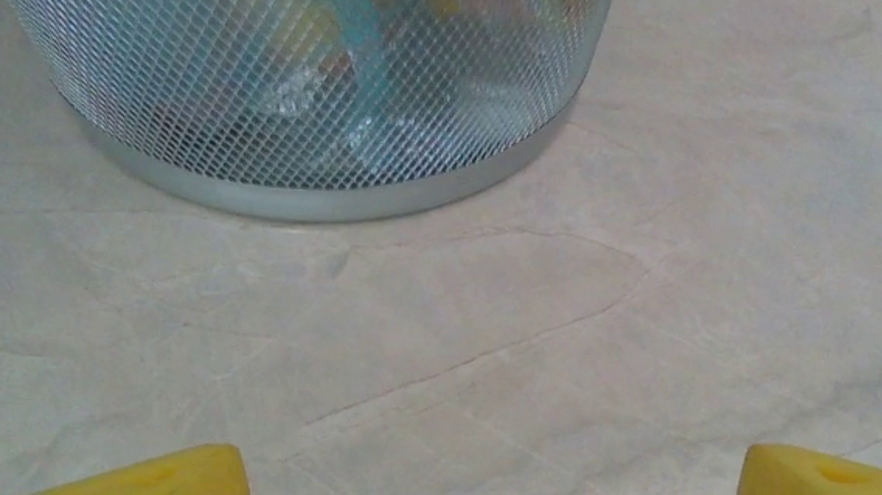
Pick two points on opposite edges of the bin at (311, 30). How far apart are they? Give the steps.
Actual size: about 17.3 cm
Edge pixels: (41, 48), (595, 48)
Size in pixels = 595 - 41 = 554 px
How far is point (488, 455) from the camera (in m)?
0.161
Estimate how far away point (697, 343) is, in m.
0.189
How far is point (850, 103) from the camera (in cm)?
27.9
